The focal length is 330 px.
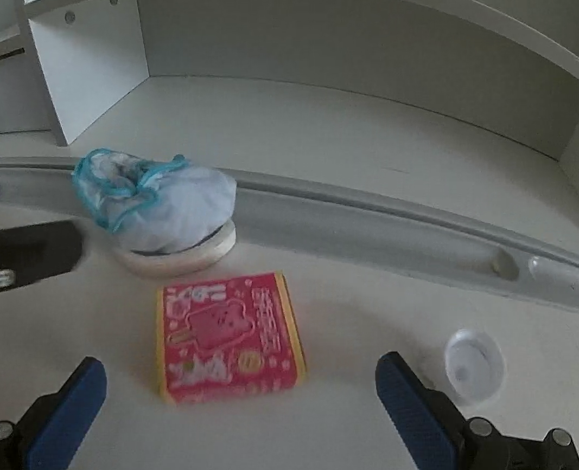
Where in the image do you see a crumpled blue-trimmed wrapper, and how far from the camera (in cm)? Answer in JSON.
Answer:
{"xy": [159, 205], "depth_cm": 12.3}

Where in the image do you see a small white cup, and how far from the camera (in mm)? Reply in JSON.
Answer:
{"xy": [474, 357], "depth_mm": 117}

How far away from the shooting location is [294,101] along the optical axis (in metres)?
0.27

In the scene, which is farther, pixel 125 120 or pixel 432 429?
pixel 125 120

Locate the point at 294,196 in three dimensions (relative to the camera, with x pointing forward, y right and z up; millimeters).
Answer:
(189, 3, 22)

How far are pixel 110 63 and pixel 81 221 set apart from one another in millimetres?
175

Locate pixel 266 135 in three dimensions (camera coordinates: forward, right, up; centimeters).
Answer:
(23.2, -1.5, 7.2)

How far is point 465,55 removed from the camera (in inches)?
9.81

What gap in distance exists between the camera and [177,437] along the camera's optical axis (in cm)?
9.8

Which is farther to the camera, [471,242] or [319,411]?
[471,242]

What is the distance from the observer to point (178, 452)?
95mm

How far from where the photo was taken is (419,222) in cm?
18.4

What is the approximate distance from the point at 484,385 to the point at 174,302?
5.06 inches

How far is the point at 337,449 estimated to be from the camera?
0.332 feet

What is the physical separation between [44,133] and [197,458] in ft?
0.95

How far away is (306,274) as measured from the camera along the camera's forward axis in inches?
6.00

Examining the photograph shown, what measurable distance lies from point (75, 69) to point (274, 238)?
21.1 centimetres

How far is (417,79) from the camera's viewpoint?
280mm

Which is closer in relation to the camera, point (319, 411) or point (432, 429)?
point (432, 429)
